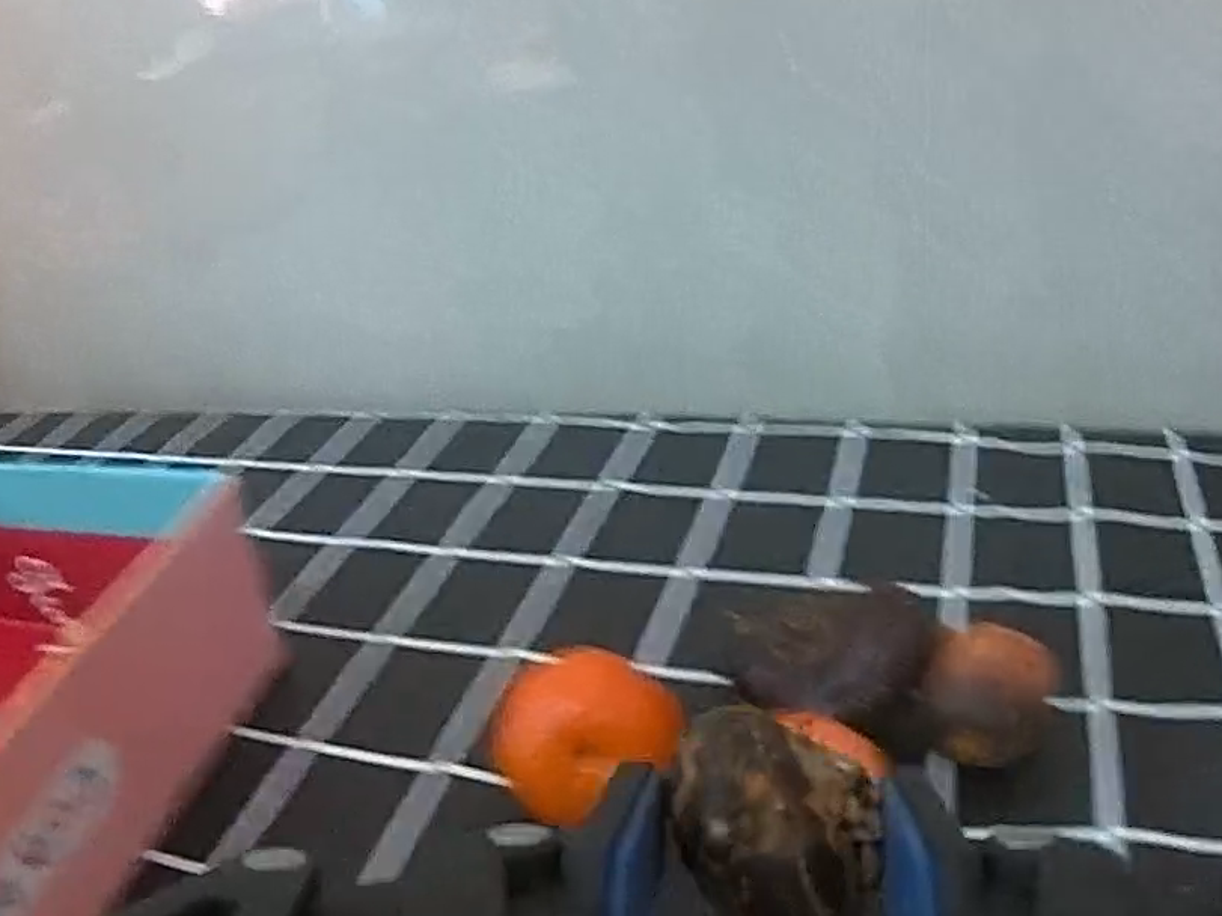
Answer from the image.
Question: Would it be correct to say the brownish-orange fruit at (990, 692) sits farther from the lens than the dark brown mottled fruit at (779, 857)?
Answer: Yes.

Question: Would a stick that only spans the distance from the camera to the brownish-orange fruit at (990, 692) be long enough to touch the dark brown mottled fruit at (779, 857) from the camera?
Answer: Yes.

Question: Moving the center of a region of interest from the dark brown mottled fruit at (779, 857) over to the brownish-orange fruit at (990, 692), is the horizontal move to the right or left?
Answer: Right.

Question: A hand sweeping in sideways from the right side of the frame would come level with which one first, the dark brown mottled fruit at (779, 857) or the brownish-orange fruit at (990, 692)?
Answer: The brownish-orange fruit.

